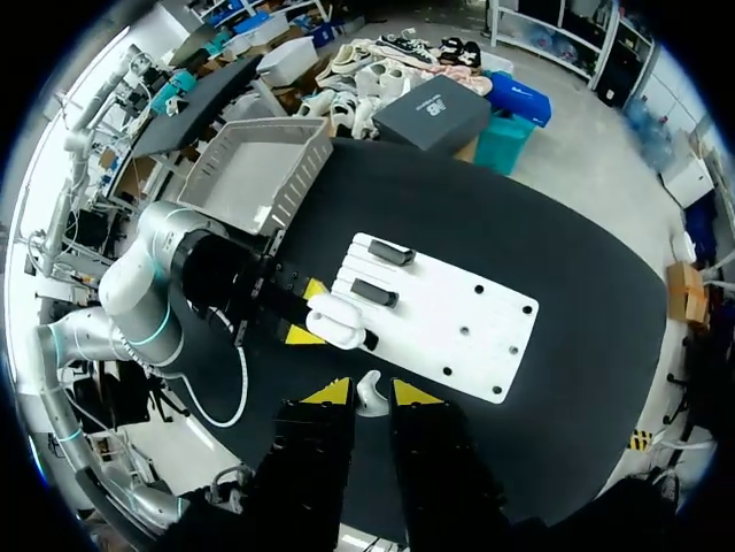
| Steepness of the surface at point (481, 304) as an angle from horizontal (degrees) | 1 |
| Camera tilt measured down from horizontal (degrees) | 72 |
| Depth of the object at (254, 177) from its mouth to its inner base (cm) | 8 |
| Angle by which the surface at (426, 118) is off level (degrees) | 6 |
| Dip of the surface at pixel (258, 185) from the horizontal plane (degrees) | 0 |
